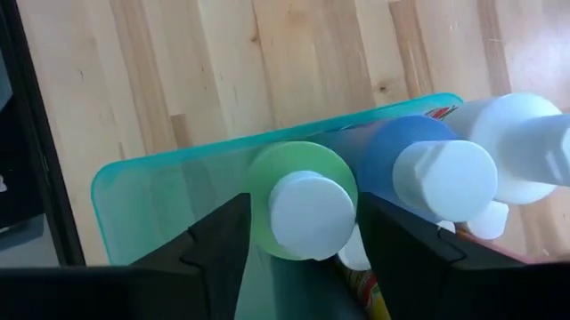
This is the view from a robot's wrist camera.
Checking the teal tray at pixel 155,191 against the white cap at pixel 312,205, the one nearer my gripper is the white cap.
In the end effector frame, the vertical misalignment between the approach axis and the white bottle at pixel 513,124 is 2.7 centimeters up.
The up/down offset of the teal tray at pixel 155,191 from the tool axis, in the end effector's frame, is 5.7 centimeters down.
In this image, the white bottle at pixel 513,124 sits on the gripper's right.
